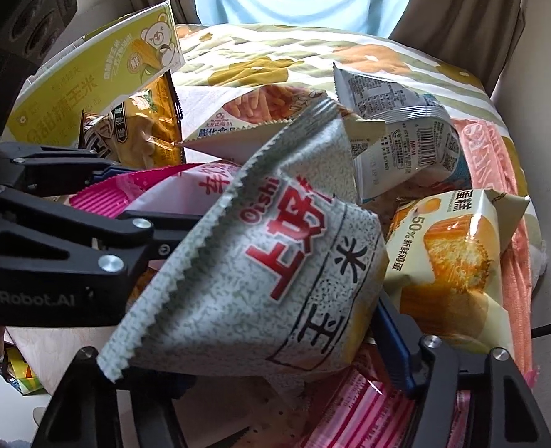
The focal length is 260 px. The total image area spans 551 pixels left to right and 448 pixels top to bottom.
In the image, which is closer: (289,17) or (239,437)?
(239,437)

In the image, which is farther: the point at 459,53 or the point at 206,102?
the point at 459,53

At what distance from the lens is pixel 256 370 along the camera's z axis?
65 millimetres

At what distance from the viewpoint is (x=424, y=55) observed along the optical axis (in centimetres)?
74.6

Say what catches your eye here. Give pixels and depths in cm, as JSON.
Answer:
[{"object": "yellow box", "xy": [99, 86], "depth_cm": 20.7}, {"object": "cake packet", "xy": [452, 256], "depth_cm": 8.8}, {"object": "grey speckled packet", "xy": [273, 273], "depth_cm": 6.4}]

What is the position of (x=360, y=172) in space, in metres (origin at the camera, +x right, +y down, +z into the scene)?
(0.052, -0.032, 0.150)

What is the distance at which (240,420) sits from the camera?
0.359ft

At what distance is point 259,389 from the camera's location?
11.9 cm

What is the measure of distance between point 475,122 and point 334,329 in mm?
296

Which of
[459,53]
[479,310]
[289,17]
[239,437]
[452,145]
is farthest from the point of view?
[289,17]

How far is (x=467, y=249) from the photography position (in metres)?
0.084

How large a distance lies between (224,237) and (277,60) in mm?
836

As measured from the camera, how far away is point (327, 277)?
0.072 metres

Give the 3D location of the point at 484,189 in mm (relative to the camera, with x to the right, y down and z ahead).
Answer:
(105, -18, 98)

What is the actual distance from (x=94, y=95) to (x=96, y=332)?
0.240 m

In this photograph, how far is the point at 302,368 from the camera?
70 millimetres

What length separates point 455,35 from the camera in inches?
26.50

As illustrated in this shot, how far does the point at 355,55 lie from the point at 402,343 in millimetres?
917
